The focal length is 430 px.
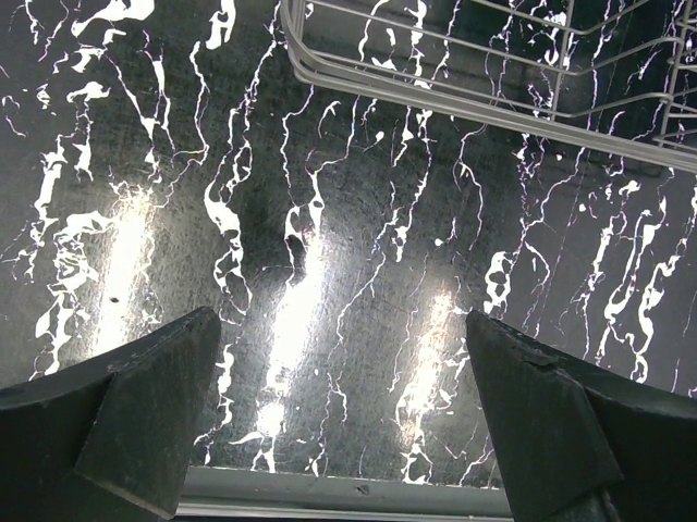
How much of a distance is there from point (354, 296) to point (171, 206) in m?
0.138

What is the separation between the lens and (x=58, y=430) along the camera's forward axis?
6.4cm

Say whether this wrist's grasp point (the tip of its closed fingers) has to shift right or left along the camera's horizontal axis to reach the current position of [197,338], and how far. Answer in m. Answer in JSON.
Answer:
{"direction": "left", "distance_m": 0.043}

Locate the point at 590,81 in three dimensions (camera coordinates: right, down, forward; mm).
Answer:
(196, -150, 341)

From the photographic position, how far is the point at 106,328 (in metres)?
0.268

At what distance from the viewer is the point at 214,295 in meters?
0.283

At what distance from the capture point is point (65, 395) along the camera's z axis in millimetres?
70

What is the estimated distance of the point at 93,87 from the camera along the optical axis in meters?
0.248

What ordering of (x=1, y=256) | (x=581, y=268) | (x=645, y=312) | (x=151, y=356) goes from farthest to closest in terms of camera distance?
(x=645, y=312) > (x=581, y=268) > (x=1, y=256) > (x=151, y=356)

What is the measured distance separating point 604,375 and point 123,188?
0.877 feet

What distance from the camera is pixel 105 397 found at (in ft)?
0.253

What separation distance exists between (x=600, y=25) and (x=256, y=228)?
1.037 feet

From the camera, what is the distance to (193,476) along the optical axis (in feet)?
0.973

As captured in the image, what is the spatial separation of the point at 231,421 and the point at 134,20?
0.868 feet

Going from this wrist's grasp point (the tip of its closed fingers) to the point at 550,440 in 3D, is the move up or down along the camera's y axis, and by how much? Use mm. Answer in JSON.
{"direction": "down", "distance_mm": 19}

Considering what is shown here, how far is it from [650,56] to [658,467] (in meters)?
0.415

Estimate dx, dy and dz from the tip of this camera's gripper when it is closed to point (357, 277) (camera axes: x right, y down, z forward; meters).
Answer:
(0.007, -0.010, 0.160)

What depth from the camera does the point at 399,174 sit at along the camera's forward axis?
307mm

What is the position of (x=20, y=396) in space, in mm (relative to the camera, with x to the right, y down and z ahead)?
(-54, 22, 69)

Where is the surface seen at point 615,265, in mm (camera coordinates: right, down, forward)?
(236, 1, 374)

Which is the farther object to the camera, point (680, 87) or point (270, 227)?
point (680, 87)

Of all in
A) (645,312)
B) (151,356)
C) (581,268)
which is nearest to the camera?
(151,356)

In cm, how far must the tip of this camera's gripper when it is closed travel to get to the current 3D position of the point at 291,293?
15.3

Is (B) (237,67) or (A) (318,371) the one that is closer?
(B) (237,67)

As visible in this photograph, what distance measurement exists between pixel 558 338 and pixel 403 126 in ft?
0.743

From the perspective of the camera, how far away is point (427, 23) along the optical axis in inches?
11.74

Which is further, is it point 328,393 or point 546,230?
point 546,230
